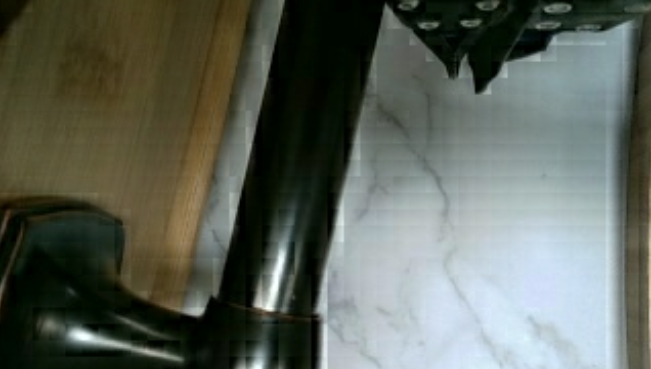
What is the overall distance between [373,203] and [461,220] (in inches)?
1.19

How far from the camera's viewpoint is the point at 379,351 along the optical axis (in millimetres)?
212

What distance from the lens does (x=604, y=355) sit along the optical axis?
20.1cm

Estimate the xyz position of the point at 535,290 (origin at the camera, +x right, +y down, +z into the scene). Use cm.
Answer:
(6.9, 3.5, 20.6)

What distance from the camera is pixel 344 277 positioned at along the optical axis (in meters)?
0.22

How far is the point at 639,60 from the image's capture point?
0.20 metres

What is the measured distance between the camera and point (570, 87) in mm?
210

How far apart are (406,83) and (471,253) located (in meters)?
0.06

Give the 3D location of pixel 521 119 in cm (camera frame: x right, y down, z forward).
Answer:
(6.6, -2.2, 21.1)

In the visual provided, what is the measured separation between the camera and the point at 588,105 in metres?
0.21

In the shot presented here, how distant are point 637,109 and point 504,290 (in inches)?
2.82

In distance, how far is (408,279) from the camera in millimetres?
213

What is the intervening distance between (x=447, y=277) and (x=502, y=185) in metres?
0.04

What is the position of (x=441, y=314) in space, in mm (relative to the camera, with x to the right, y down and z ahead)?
(39, 43, 210)

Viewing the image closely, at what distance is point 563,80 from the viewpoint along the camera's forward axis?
0.21 metres

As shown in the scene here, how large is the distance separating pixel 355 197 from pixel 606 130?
0.09 metres

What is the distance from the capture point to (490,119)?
213mm
